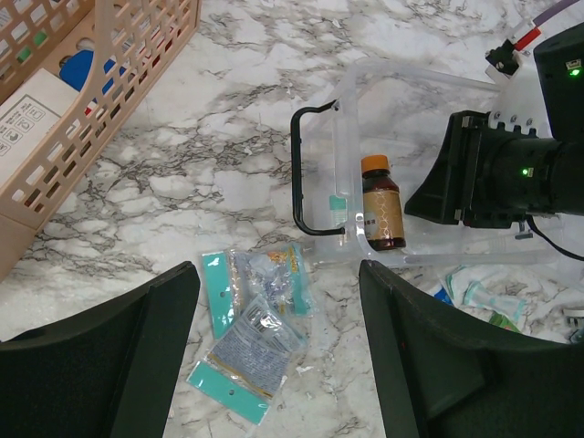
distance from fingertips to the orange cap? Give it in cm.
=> ~25.4 centimeters
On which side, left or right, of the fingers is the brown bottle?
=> Right
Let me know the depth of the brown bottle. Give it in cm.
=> ~35.5 centimeters
